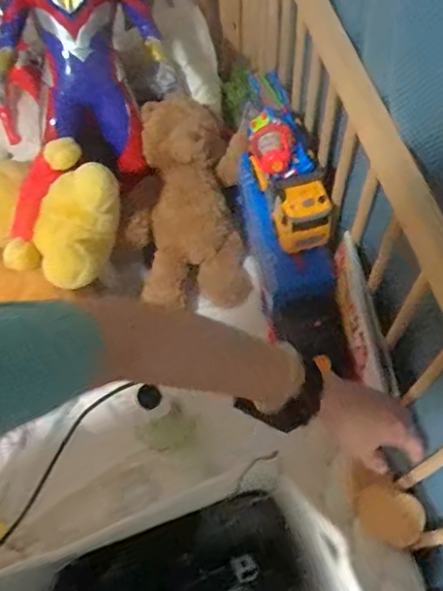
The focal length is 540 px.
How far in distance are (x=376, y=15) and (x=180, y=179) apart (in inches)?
16.32

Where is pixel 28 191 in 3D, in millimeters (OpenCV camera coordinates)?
(-288, -157, 808)

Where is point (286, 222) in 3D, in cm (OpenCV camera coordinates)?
(8.8, -10.0, 72.9)

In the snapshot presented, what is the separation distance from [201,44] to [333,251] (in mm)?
536

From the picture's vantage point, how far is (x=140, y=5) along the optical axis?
84.9 cm

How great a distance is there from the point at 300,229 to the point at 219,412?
35.0cm

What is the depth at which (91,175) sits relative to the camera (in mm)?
759

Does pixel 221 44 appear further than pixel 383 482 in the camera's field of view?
Yes

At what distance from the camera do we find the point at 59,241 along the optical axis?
829mm

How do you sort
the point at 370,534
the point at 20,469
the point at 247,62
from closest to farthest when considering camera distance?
the point at 370,534
the point at 20,469
the point at 247,62

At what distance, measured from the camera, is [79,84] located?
0.837m

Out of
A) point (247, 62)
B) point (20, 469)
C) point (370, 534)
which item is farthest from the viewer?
point (247, 62)

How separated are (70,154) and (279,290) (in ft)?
1.227

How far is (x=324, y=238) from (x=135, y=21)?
49.3cm

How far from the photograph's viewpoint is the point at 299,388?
0.481 metres

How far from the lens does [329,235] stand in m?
0.744

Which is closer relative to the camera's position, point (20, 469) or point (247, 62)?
point (20, 469)

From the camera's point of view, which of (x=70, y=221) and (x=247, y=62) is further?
(x=247, y=62)

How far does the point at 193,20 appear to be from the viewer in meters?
0.980

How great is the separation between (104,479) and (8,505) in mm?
138

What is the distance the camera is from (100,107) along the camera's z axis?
0.864 meters

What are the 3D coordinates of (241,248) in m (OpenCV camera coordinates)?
(0.036, -0.083, 0.937)

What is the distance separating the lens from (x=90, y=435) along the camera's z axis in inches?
33.78
